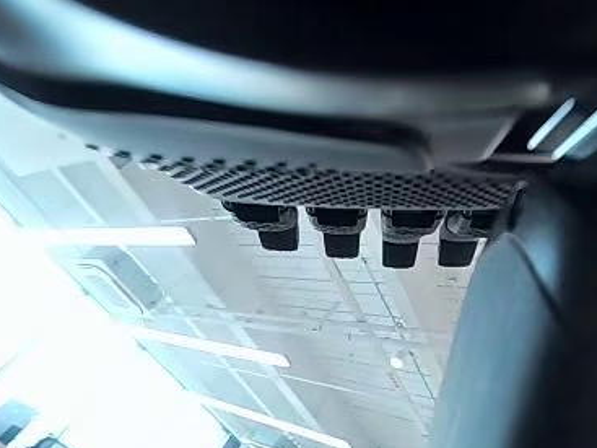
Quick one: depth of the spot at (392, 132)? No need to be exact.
Approximately 2 inches.
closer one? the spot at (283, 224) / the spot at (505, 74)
Going with the spot at (505, 74).
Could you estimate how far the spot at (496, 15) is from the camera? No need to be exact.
Around 2 inches.
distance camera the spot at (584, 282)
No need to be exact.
Roughly 2 inches from the viewpoint.
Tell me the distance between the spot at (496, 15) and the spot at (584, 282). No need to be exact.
Somewhere around 1 inch.
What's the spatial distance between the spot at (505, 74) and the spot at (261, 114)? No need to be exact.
Approximately 1 inch.
